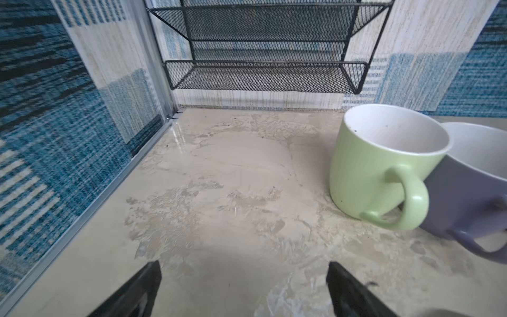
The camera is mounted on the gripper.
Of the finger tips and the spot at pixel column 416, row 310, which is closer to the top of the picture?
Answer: the finger tips
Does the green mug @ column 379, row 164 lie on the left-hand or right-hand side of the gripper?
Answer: right
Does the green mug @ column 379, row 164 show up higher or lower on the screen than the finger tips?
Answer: higher
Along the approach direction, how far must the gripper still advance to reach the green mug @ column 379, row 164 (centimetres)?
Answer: 6.6 centimetres
